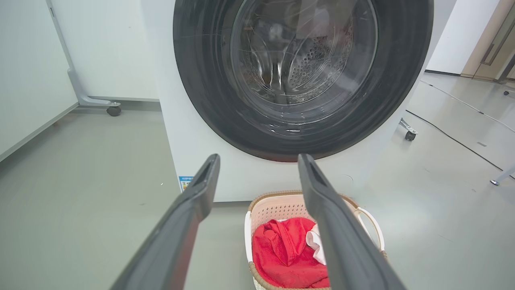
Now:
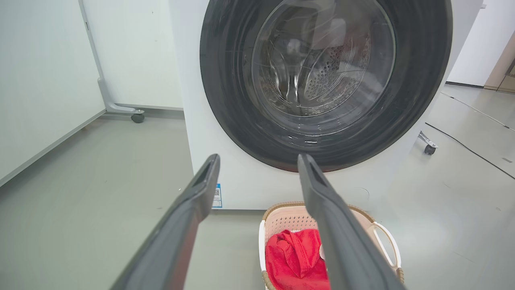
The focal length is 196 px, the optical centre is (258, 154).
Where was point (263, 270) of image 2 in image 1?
[250, 261]
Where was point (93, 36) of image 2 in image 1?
[60, 23]
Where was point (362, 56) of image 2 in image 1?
[345, 42]
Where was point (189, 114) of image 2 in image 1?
[166, 105]
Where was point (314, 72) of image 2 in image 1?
[298, 59]
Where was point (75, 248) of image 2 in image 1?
[53, 250]
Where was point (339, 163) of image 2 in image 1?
[323, 152]
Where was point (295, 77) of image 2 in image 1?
[278, 64]
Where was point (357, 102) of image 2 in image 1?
[340, 89]
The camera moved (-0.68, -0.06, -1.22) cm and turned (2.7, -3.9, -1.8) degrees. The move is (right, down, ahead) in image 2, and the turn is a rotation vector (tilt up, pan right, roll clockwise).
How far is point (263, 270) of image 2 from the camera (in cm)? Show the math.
Match in image 1: (250, 261)
Lens distortion: small
Without the rotation = (250, 261) rotated by (-2.7, 3.9, 1.8) degrees = (260, 273)
Parallax in x = 260 - 263 = -3 px, too small to triangulate
Depth ≈ 37.3 cm
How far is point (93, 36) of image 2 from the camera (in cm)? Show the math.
Match in image 1: (60, 23)
Lens distortion: too large to triangulate
Depth ≈ 95.0 cm
